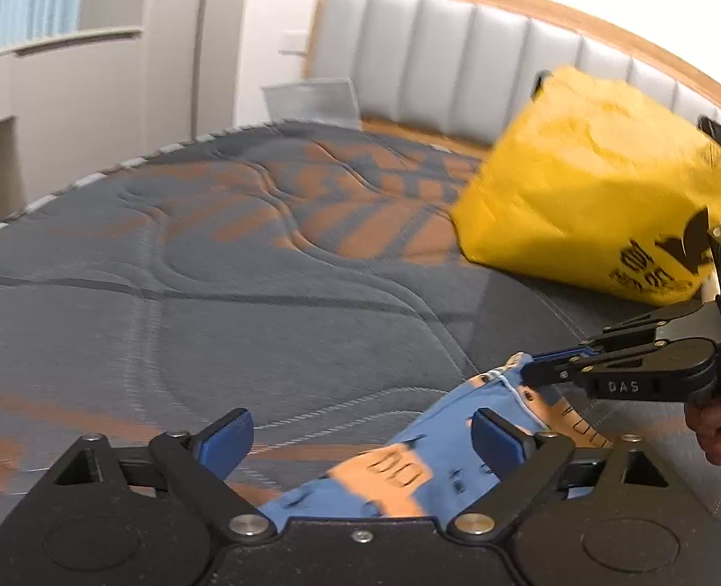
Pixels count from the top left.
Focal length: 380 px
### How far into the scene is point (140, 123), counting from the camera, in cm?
Approximately 110.8 cm.

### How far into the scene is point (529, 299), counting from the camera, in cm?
Approximately 43.1 cm.

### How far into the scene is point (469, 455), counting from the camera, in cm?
Approximately 22.8 cm.

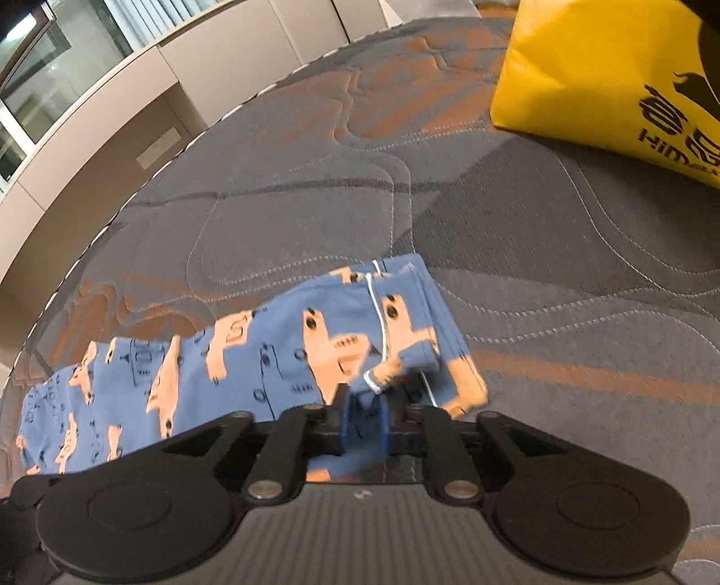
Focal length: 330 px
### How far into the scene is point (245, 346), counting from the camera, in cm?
Approximately 24.2 cm.

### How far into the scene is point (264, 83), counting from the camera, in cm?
Approximately 108.8 cm.

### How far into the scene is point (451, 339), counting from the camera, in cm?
Approximately 20.7 cm.

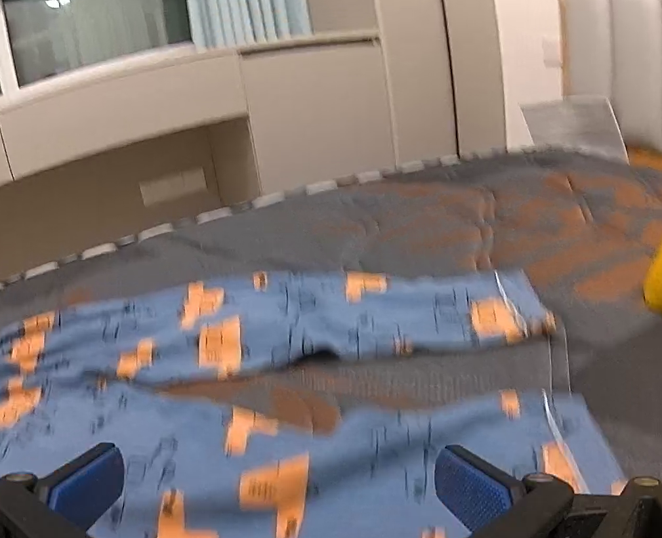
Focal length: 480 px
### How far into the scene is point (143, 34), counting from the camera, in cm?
Approximately 178.7 cm.

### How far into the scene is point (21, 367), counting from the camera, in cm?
Approximately 44.1 cm.

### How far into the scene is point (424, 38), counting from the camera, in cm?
Approximately 154.7 cm.

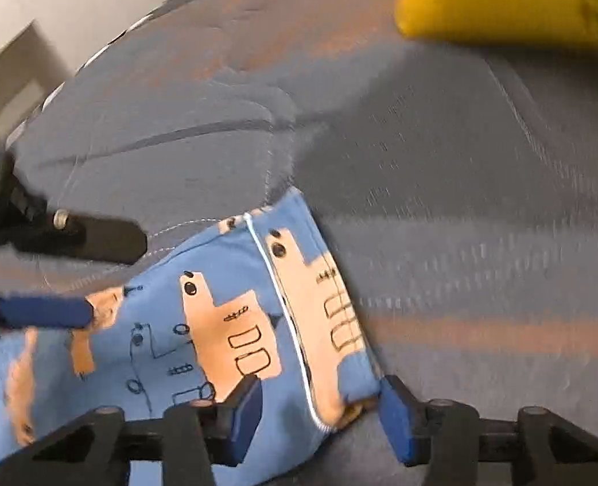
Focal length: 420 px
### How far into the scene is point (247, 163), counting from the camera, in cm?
Approximately 31.5 cm.

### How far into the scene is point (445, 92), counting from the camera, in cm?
Approximately 28.4 cm.

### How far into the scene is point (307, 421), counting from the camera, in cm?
Approximately 17.7 cm.

